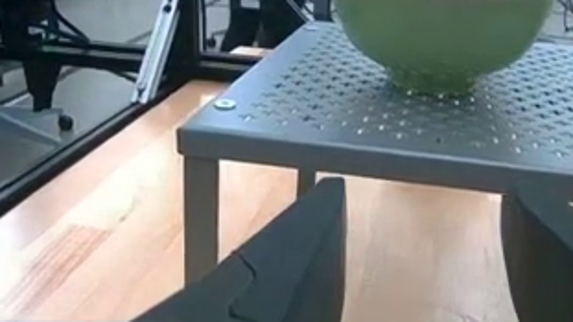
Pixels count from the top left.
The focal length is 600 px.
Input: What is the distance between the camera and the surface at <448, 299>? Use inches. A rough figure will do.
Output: 16 inches.
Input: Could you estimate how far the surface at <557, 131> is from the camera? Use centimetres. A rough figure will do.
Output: 25 centimetres.
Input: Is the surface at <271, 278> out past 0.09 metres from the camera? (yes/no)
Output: No.
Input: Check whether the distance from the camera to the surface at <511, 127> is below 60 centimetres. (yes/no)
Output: Yes.
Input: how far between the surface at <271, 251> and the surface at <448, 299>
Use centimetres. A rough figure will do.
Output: 36 centimetres.
